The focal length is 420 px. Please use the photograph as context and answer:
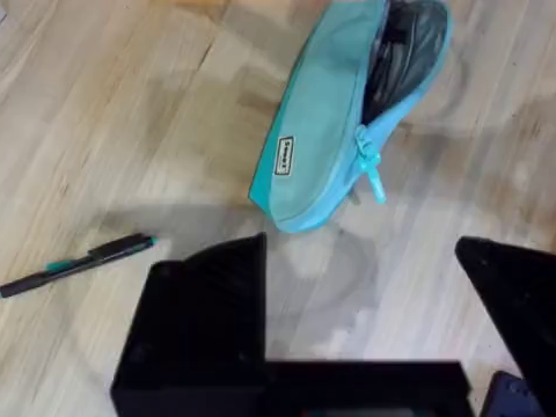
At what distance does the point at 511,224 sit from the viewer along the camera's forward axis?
17.03 inches

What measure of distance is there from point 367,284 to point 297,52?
233mm

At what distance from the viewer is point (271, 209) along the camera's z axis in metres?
0.36

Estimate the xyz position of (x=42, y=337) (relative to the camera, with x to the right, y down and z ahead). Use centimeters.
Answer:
(-19.8, 10.9, 34.9)

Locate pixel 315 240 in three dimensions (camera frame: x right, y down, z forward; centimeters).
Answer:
(3.5, 3.0, 39.7)

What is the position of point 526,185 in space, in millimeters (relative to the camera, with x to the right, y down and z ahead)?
(255, -23, 440)

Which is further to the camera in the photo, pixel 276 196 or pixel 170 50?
pixel 170 50

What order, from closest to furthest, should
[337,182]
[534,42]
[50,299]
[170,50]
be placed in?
[337,182] < [50,299] < [170,50] < [534,42]

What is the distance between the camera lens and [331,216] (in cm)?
40.2

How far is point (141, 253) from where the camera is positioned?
0.37 m

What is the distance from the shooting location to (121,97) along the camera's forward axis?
0.38m

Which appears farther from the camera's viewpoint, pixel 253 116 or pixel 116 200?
pixel 253 116

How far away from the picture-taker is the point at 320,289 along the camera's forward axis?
0.39 metres

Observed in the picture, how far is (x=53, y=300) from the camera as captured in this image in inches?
13.91

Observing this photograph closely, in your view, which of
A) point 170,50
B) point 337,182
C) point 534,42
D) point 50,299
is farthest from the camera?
point 534,42

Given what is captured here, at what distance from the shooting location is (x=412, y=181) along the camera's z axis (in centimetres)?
41.9

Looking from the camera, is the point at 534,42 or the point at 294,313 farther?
the point at 534,42

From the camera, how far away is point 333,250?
399mm

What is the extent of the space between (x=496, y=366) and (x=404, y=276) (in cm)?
12.7

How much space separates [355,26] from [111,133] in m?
0.23

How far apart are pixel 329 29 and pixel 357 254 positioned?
201 mm

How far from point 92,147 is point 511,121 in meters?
0.42

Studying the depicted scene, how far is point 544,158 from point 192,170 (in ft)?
1.19
